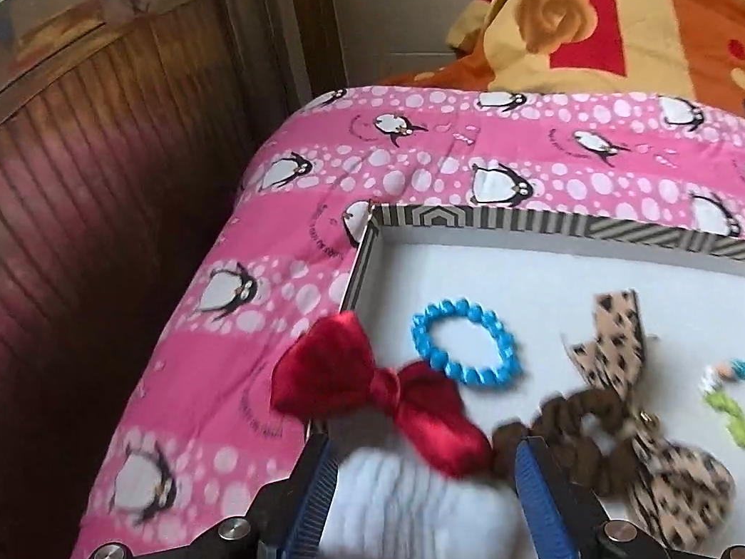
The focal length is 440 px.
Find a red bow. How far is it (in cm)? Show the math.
Pixel: (329, 373)
Edge pixels: (286, 351), (466, 418)
Span in the image = sqrt((466 - 286)^2 + (418 - 351)^2) = 192 px
Physical span ≈ 9.2 cm
Depth = focal length * physical span / span in the image = 440 * 9.2 / 192 = 21.1 cm
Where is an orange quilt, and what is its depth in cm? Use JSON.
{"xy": [602, 3], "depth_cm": 37.5}
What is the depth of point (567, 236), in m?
0.285
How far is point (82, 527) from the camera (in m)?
0.196
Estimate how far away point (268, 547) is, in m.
0.073
